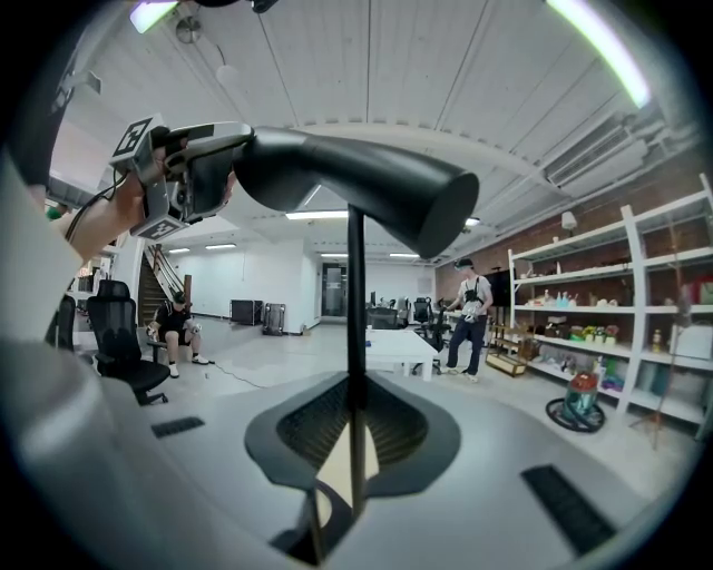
Need depth of the surface at x=223, y=374 from the camera.
[A] 5.8 ft [B] 3.4 ft
-> A
Tell which is farther away: the surface at x=482, y=226 or the surface at x=337, y=324.
[A] the surface at x=482, y=226 [B] the surface at x=337, y=324
-> B
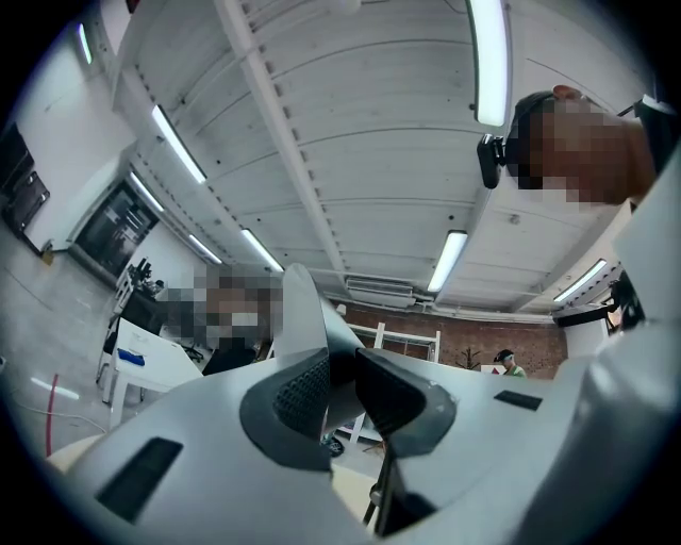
Need depth of the surface at x=486, y=297 from the camera.
[A] 5.9 ft [B] 8.6 ft [C] 17.8 ft [D] 12.4 ft
-> B
Tell which is farther away: the surface at x=201, y=199 or the surface at x=220, y=145.
[A] the surface at x=201, y=199 [B] the surface at x=220, y=145
-> A
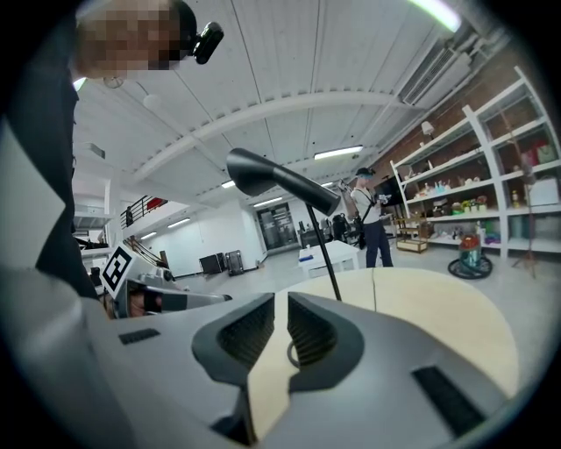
Need depth of the surface at x=178, y=229 from the camera.
[A] 7.7 ft [B] 14.0 ft [C] 25.4 ft [D] 4.3 ft
-> B
Tell which is farther away: the surface at x=384, y=184 or the surface at x=279, y=351.
[A] the surface at x=384, y=184 [B] the surface at x=279, y=351
-> A
